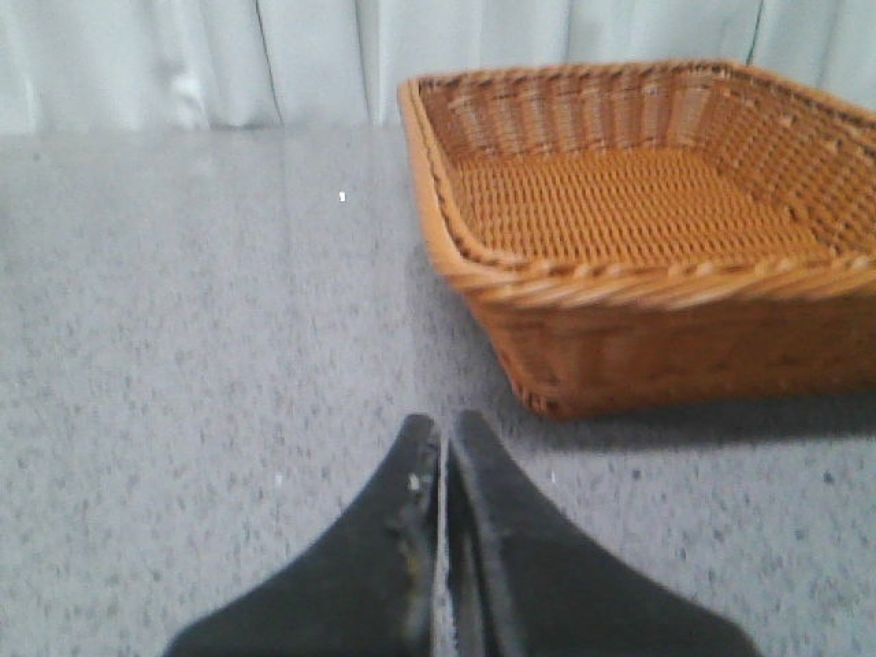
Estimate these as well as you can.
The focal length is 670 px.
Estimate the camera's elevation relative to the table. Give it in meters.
0.152 meters

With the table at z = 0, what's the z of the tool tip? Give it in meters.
0.067 meters

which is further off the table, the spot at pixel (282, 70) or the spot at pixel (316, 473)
the spot at pixel (282, 70)

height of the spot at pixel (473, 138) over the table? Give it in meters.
0.026 meters

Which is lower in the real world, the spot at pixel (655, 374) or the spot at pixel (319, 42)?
the spot at pixel (655, 374)

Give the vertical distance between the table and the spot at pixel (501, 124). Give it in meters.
0.034 meters

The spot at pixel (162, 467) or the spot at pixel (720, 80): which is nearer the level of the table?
the spot at pixel (162, 467)

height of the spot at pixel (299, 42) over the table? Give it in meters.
0.072 meters

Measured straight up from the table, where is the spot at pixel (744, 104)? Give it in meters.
0.050 meters

